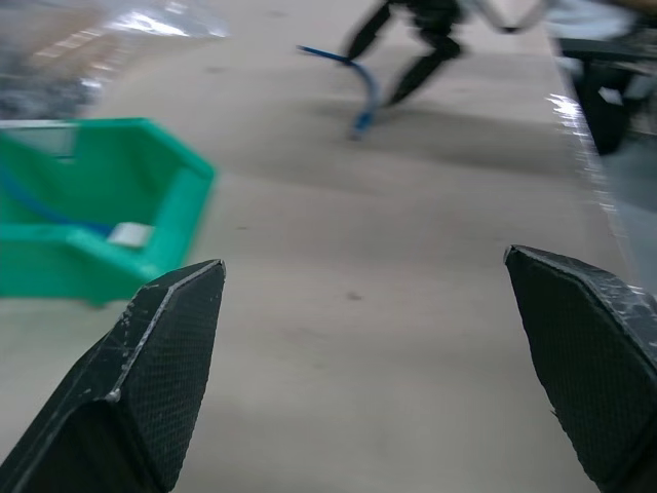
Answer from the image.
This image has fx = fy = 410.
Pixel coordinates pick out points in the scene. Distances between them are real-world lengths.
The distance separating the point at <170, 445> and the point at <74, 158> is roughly 30.1 centimeters.
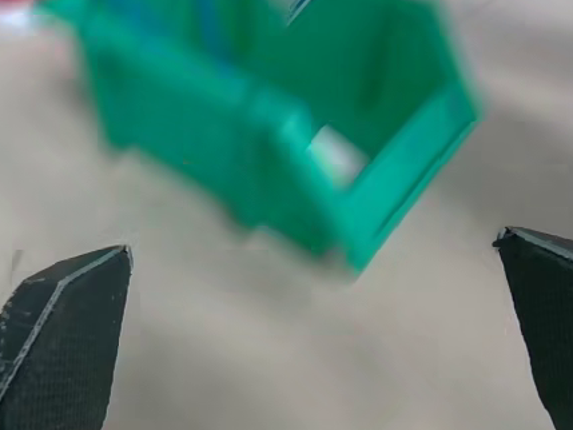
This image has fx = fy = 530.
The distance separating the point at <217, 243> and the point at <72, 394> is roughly 16.0 centimeters.
